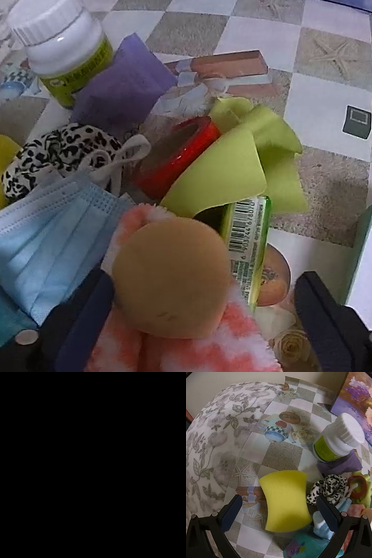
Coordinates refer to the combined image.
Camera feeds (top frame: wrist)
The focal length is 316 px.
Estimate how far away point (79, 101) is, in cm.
19.4
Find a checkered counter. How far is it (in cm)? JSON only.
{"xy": [328, 68], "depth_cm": 22.6}
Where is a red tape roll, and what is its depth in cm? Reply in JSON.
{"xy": [179, 150], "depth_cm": 16.4}
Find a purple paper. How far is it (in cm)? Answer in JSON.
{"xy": [122, 83], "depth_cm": 18.6}
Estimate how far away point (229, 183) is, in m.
0.147
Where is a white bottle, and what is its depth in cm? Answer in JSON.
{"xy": [63, 43], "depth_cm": 17.0}
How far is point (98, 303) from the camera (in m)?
0.095
